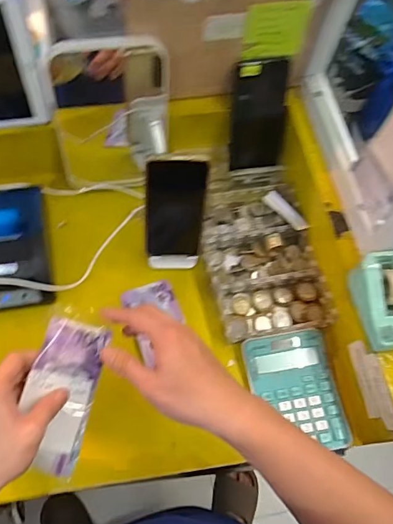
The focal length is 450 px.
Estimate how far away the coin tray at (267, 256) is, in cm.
62.4
